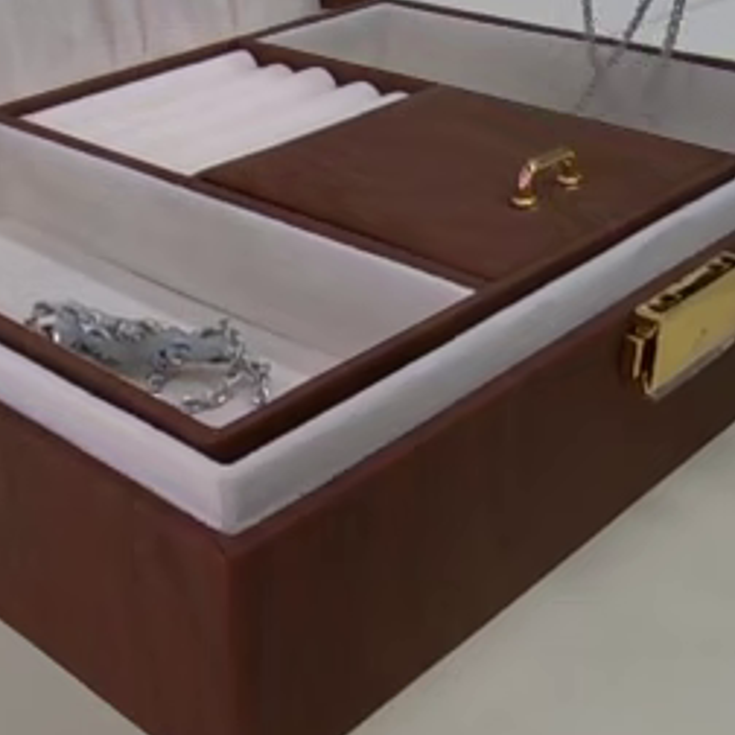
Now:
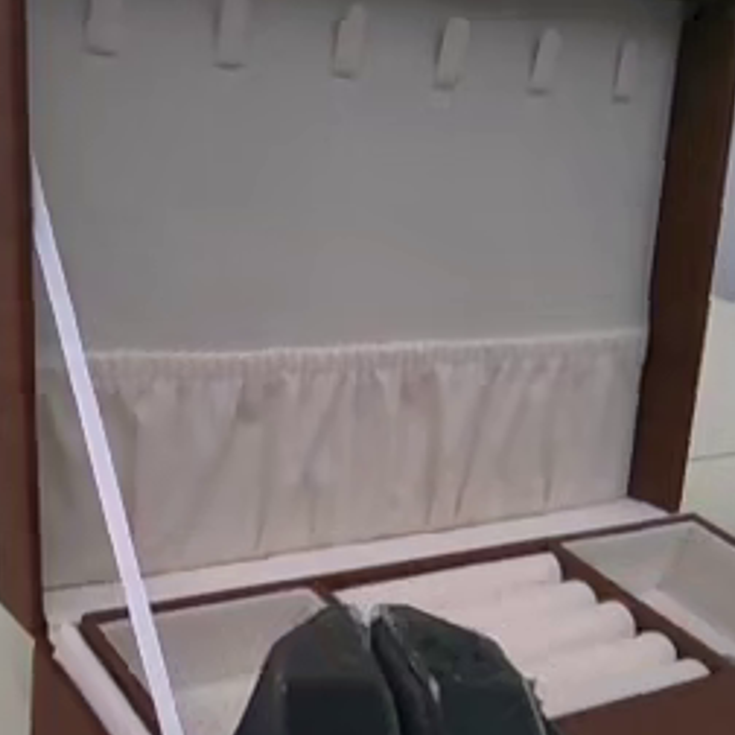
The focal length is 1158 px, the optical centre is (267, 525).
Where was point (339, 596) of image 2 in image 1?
[28, 120]
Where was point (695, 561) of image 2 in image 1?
[401, 36]
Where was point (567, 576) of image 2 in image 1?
[263, 63]
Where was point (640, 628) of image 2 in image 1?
[340, 82]
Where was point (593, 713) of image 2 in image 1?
[299, 141]
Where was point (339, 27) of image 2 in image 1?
out of view
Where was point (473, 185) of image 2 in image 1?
out of view
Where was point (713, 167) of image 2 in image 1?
out of view
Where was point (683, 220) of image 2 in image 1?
out of view
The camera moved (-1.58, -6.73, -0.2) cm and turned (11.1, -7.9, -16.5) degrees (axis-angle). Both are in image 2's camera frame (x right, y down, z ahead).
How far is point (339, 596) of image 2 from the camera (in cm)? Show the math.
In image 1: (28, 120)
Lens distortion: small
With the camera's turn undone = (28, 120) rotated by (-11.1, 7.9, 16.5) degrees = (282, 334)
Disparity in y = 334 - 596 = -262 px
Pixels from centre = 334 - 525 = -191 px
Depth = (focal length × move down - pixels from centre × move ahead) / disparity = (1158 × (-6.73) - (-191) × (-0.2)) / (-262) = (-7793.34 - 38.2) / (-262) = -7831.54 / (-262) = 29.9 cm
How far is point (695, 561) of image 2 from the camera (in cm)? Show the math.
In image 1: (401, 36)
Lens distortion: small
With the camera's turn undone = (401, 36) rotated by (-11.1, 7.9, 16.5) degrees = (653, 347)
Disparity in y = 347 - 561 = -214 px
Pixels from centre = 347 - 525 = -178 px
Depth = (focal length × move down - pixels from centre × move ahead) / disparity = (1158 × (-6.73) - (-178) × (-0.2)) / (-214) = (-7793.34 - 35.6) / (-214) = -7828.94 / (-214) = 36.6 cm
